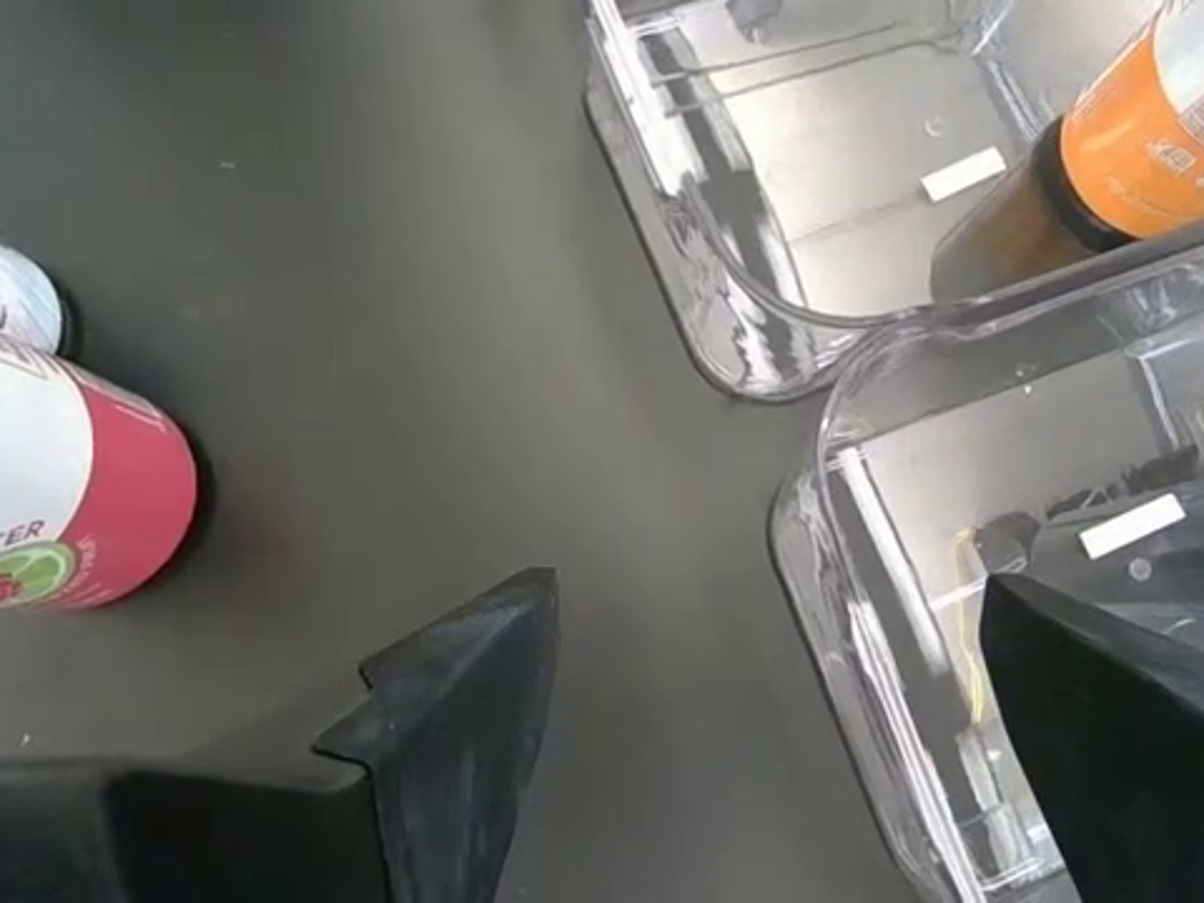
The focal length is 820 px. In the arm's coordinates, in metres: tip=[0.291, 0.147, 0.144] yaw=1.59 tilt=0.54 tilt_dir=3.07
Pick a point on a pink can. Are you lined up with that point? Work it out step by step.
Pink can: pixel (31, 490)
Spot straight below the gripper: (707, 598)
Error right in the image ≈ -0.152 m
Error up in the image ≈ 0.022 m
Image right, in the arm's axes = (cos(yaw), sin(yaw)) = (cos(1.59), sin(1.59)) = (-0.019, 1.000)
Image up, in the arm's axes = (-sin(yaw), cos(yaw)) = (-1.000, -0.019)
Move = error right × image right + error up × image up = -0.152 × (-0.019, 1.000) + 0.022 × (-1.000, -0.019) = (-0.019, -0.152) m
New position = tip + move = (0.291, 0.147) + (-0.019, -0.152) = (0.272, -0.005) m
Distance to move = √((-0.019)² + (-0.152)²) = 0.153 m
Lined up (within 0.02 m)? 0.153 ≥ 0.02, so no
